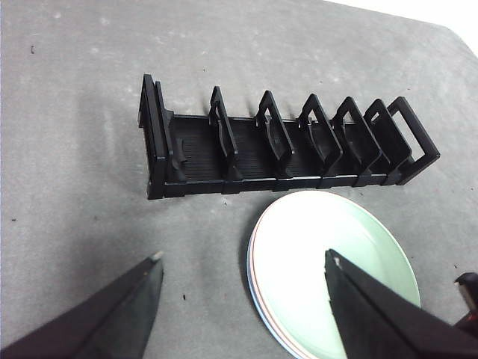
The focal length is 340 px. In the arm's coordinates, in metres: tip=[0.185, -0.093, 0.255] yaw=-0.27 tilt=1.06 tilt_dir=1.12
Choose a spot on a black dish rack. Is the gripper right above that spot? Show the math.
Black dish rack: at (284, 145)
Going straight down, the gripper lands: below the image
Gap right in the image ≈ 0.099 m
Gap up in the image ≈ 0.234 m
Image right, in the arm's axes = (cos(yaw), sin(yaw)) = (cos(-0.27), sin(-0.27)) = (0.964, -0.267)
Image up, in the arm's axes = (-sin(yaw), cos(yaw)) = (0.267, 0.964)
Move = gap right × image right + gap up × image up = 0.099 × (0.964, -0.267) + 0.234 × (0.267, 0.964) = (0.158, 0.199) m
New position = tip + move = (0.185, -0.093) + (0.158, 0.199) = (0.343, 0.106) m
Distance to move = √(0.158² + 0.199²) = 0.254 m
Lined up (within 0.02 m)? 0.254 ≥ 0.02, so no
